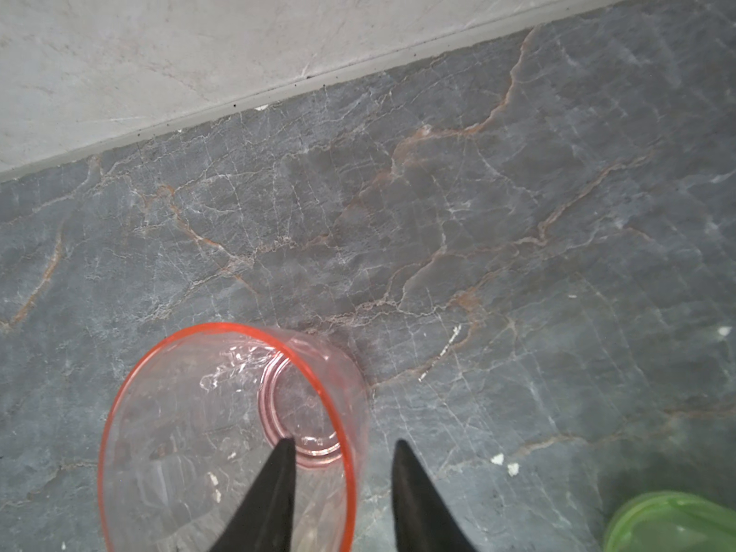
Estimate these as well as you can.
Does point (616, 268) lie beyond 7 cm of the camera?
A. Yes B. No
A. Yes

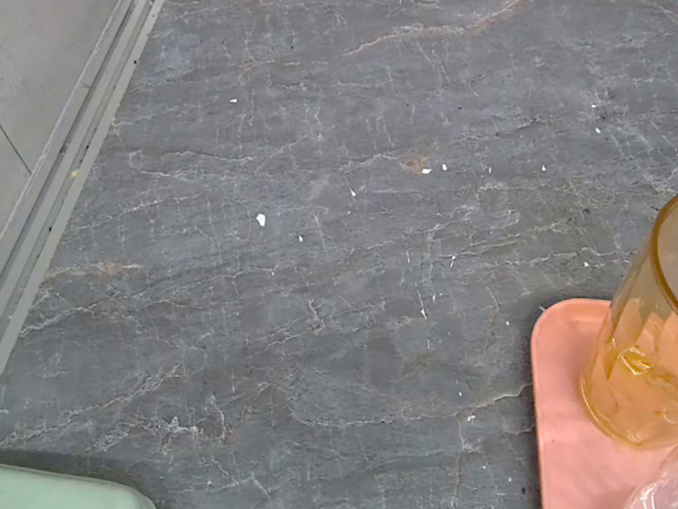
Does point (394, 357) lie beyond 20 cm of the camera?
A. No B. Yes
B. Yes

